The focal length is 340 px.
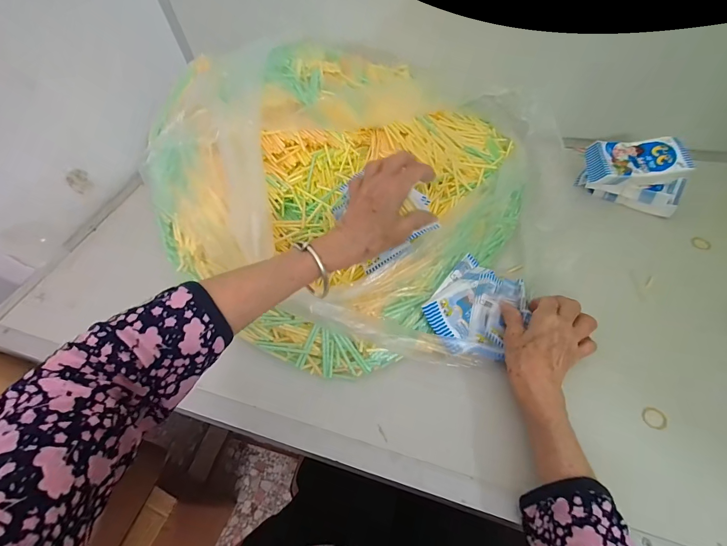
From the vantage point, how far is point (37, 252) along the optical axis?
0.53 m

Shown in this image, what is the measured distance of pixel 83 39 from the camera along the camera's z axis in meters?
0.67

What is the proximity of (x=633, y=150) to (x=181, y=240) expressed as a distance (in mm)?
643

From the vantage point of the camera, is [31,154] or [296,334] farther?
[31,154]

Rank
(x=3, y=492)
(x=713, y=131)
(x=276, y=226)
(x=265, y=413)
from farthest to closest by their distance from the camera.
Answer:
(x=713, y=131)
(x=276, y=226)
(x=265, y=413)
(x=3, y=492)

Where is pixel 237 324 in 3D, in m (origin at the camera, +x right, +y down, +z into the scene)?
(-0.102, 0.042, 0.275)

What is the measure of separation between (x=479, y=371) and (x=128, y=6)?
3.175 ft

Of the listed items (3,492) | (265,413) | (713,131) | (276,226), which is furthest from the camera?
(713,131)

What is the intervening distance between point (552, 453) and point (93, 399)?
354 mm

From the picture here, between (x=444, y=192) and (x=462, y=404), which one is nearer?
(x=462, y=404)

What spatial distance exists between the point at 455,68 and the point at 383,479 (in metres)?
0.67

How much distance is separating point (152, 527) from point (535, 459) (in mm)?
595

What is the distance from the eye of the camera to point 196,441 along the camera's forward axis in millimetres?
878

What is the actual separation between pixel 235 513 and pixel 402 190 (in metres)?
0.83

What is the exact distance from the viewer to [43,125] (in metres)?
0.67

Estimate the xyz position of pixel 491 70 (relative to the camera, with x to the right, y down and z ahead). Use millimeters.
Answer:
(234, -370, 620)

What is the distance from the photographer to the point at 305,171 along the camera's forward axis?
50.0 centimetres

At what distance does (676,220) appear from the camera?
495 mm

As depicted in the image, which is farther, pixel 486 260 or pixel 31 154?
pixel 31 154

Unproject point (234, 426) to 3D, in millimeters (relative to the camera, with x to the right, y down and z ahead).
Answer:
(-130, 154, 341)

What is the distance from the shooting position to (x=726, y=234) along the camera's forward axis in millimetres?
466

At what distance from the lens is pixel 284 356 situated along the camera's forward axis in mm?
400

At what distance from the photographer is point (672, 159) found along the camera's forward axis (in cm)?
46.4
